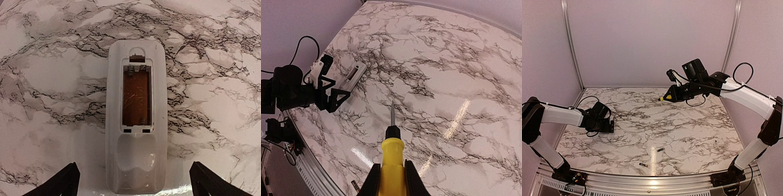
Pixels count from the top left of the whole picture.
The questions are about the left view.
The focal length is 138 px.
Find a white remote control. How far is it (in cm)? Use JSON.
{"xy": [137, 163], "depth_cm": 9.4}
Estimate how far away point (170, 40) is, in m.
0.131
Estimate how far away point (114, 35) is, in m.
0.131
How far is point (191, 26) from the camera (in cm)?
13.5
